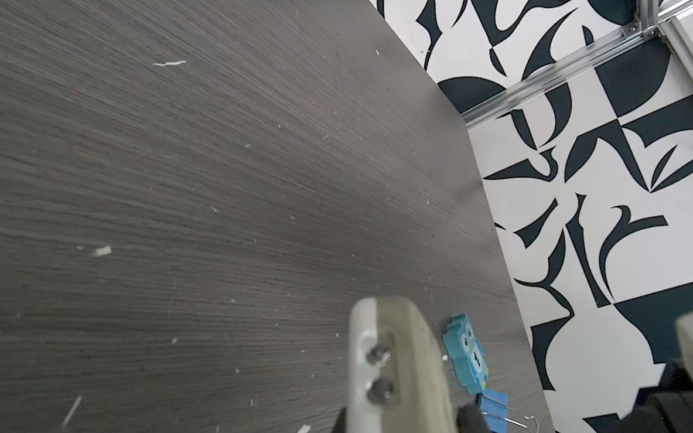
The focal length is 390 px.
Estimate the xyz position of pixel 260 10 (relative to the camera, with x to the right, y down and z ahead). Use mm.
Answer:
(-70, -164, 346)

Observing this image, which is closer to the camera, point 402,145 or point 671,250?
point 402,145

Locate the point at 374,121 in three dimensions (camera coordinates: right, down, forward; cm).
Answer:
(3.6, -10.5, 46.0)

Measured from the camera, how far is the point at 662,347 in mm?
603

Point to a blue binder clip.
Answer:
[494,412]

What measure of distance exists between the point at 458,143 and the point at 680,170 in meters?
0.410

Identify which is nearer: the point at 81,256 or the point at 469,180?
the point at 81,256

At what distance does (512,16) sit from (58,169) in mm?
752

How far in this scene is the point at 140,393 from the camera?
0.581 ft

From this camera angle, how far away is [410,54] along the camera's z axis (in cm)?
68.2

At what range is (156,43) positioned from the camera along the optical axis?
24.5cm

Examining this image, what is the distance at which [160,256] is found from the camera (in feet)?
0.668

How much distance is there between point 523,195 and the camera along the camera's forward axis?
81.3 centimetres

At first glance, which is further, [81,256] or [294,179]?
[294,179]

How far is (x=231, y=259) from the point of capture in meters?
0.234

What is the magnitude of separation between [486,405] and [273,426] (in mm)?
286

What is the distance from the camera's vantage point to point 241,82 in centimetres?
29.4

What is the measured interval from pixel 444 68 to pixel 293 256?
644mm
